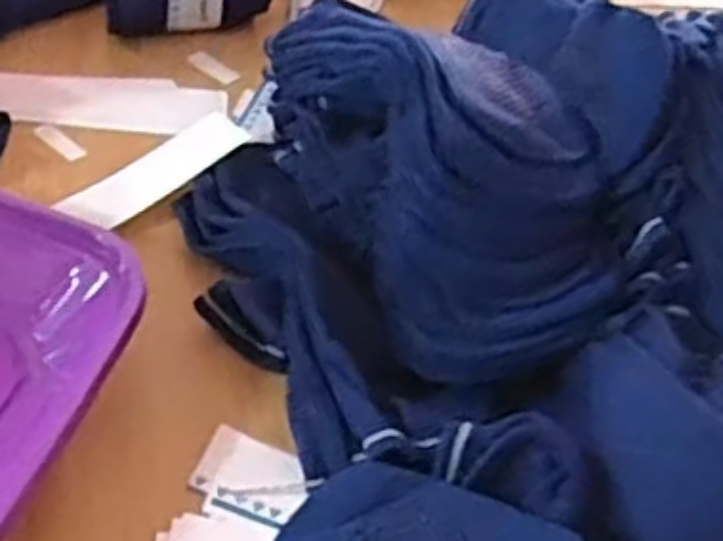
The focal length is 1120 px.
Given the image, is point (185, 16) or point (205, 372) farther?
point (185, 16)

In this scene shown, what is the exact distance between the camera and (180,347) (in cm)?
49.4

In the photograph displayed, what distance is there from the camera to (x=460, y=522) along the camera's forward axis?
1.348ft

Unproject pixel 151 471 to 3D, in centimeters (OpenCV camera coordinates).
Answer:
(-8.5, 8.1, 44.8)

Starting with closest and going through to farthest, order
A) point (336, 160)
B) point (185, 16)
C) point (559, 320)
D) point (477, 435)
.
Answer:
1. point (477, 435)
2. point (559, 320)
3. point (336, 160)
4. point (185, 16)

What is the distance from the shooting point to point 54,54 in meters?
0.636

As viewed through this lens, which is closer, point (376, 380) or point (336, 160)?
point (376, 380)

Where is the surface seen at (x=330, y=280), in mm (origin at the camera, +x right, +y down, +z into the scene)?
(-14, 4, 477)

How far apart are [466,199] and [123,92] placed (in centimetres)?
24.4

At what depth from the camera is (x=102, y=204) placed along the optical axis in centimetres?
54.1

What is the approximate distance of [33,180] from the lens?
1.818ft

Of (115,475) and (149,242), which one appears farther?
(149,242)

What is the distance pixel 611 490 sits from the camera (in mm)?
417

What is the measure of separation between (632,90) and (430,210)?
9.8cm

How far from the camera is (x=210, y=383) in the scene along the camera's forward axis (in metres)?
0.488

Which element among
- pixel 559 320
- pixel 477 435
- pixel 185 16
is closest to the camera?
pixel 477 435

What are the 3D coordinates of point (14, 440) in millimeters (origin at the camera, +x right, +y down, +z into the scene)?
(-137, 68, 434)

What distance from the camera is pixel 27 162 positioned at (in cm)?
56.5

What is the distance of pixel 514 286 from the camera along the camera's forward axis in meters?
0.463

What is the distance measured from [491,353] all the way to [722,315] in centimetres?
9.0

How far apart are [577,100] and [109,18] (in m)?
0.279

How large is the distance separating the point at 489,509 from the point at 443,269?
0.336 ft

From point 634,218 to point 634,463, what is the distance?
0.400 ft
